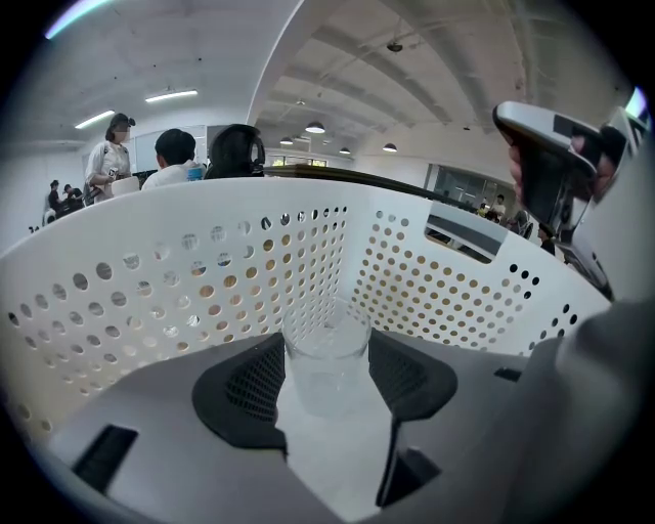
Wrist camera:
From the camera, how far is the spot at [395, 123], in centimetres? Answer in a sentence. In camera coordinates, the spot at [395, 123] has a depth of 448.5 centimetres.
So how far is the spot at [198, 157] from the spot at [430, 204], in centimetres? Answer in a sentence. A straight line from the spot at [198, 157] to the spot at [430, 204] would be 535.1 centimetres long.
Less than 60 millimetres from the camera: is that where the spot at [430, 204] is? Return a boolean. false
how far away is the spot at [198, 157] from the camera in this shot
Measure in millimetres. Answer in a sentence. The spot at [198, 157] appears at a camera distance of 3063 millimetres.
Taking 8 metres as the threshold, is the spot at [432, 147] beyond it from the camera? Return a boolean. false
